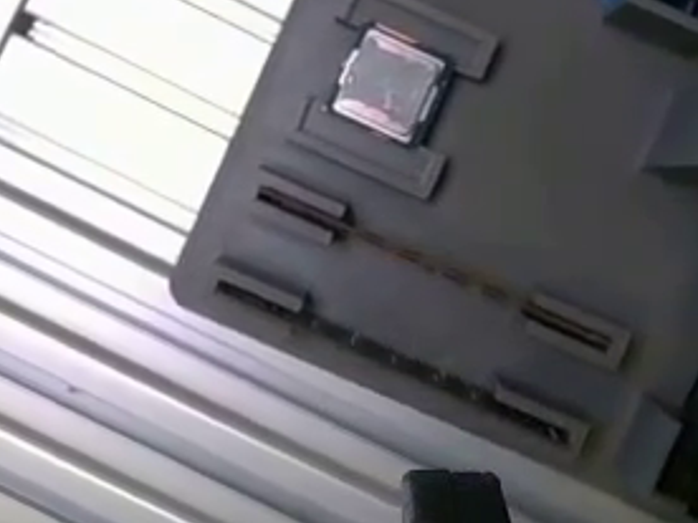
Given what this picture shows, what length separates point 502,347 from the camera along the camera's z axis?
369 mm

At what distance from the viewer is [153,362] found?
0.38 meters

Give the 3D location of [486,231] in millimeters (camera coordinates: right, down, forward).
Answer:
(51, -11, 366)

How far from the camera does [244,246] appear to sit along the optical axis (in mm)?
367

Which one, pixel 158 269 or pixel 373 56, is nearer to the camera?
pixel 373 56

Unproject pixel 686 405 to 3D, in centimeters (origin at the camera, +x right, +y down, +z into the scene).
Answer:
(11.8, 5.0, 34.8)

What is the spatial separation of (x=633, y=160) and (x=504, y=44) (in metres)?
0.06

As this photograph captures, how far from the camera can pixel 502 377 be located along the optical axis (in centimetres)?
37.0

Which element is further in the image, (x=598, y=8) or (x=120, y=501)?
(x=120, y=501)

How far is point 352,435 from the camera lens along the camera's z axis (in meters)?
0.38

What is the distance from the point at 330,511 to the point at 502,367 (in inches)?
3.34

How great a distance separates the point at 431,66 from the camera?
35.2cm

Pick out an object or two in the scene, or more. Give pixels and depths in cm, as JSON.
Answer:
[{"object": "thin dark strip", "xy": [433, 269], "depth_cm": 36.7}, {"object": "small square chip", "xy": [390, 84], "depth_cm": 35.2}]

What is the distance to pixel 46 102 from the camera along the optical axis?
374mm

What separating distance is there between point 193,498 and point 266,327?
0.238ft

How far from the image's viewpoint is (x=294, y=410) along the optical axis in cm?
38.0

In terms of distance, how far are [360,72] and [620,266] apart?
11.9 centimetres

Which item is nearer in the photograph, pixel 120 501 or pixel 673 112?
pixel 673 112
